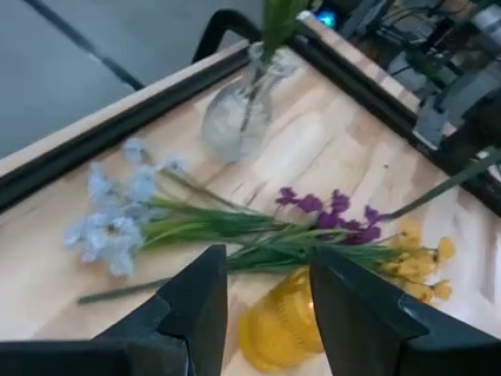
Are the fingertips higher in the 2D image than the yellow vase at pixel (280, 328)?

Yep

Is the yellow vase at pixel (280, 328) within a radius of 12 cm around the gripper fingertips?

Nope

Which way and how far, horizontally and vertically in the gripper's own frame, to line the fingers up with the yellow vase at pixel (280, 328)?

Right by 2.2 cm / down by 12.3 cm

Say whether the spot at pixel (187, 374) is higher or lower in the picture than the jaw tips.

Lower

